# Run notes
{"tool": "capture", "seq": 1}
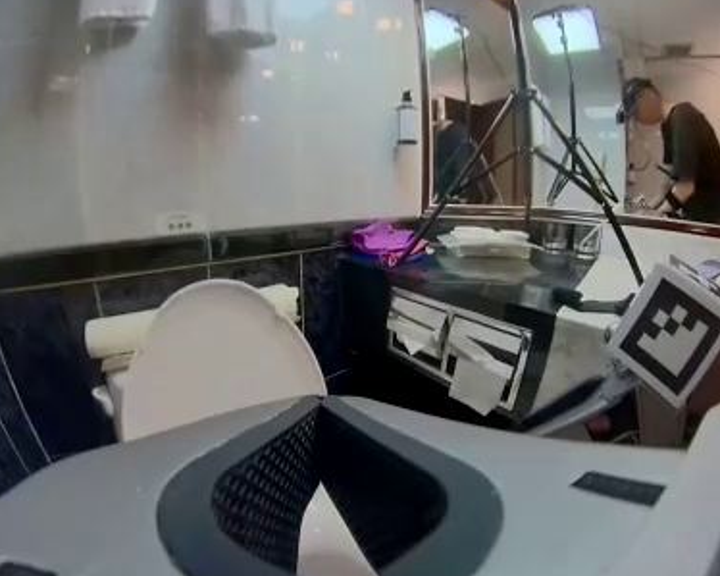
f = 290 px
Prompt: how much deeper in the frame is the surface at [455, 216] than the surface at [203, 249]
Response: about 42.9cm

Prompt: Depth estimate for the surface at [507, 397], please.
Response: about 51.7cm

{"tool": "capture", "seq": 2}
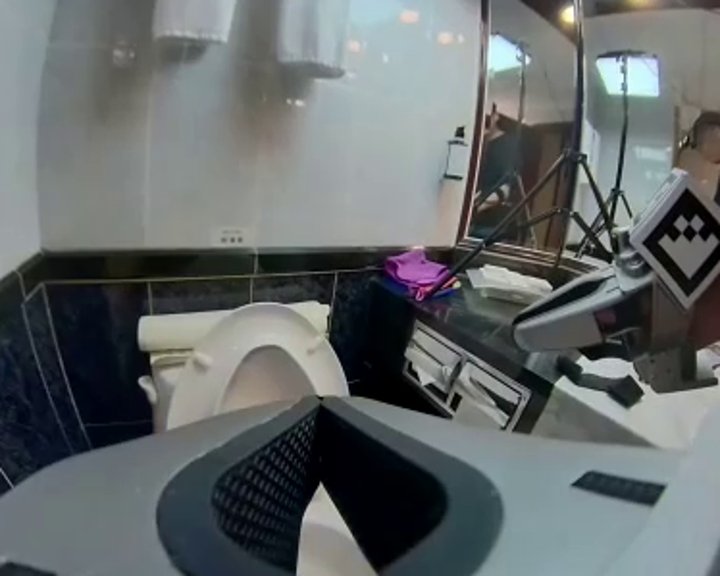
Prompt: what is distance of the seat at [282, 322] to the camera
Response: about 52.1cm

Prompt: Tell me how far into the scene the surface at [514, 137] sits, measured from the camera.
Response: about 101.0cm

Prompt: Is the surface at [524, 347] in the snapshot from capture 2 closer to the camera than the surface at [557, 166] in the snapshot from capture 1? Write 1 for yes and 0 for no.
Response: 1

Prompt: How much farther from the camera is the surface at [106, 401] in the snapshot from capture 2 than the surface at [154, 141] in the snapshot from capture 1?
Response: 12.4cm

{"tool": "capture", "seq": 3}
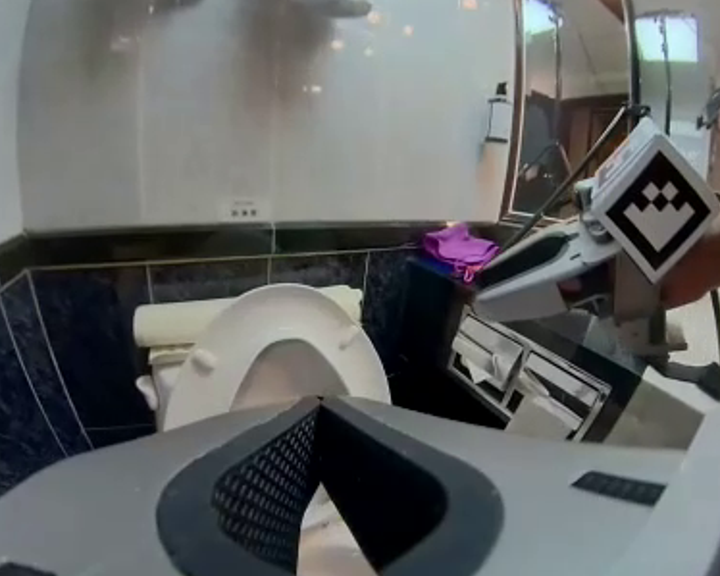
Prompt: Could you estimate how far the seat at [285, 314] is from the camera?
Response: about 40.3cm

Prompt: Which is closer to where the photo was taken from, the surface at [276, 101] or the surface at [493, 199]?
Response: the surface at [276, 101]

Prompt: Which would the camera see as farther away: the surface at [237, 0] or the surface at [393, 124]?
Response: the surface at [393, 124]

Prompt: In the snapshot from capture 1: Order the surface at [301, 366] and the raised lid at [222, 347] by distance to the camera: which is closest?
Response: the raised lid at [222, 347]

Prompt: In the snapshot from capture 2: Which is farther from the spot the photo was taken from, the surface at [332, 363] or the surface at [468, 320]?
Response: the surface at [468, 320]

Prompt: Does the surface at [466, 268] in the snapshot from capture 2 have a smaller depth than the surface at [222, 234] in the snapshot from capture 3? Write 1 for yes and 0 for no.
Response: 0

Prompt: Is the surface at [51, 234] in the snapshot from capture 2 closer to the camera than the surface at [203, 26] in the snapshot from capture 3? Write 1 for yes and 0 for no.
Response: 0

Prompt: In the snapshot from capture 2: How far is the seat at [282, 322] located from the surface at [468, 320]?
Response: about 42.8cm

